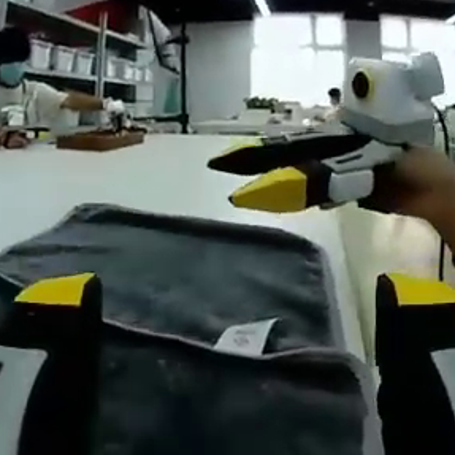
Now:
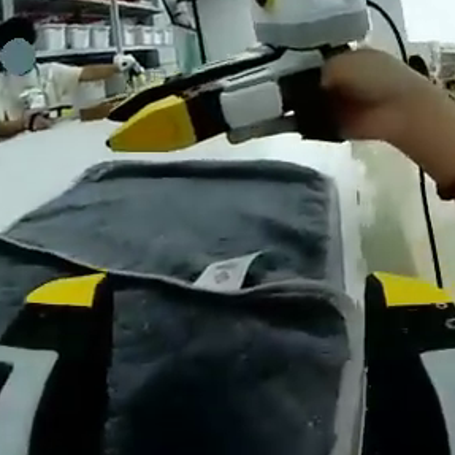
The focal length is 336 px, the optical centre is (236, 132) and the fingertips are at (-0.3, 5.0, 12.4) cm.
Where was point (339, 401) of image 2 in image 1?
[362, 448]
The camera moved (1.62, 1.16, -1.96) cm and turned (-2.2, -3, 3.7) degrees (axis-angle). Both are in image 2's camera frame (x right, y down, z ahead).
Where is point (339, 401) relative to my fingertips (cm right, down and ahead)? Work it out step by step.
In image 1: (362, 448)
Lens distortion: too large to triangulate
Depth ~ 13.3 cm
Right of the camera ~ 5.7 cm
Down from the camera ~ 14.7 cm
Offset = (right, down, depth) - fingertips = (5.7, 14.7, 13.3) - (-0.3, 5.0, 12.4) = (6.0, 9.7, 0.9) cm
Would the fingertips close on that exact spot? no
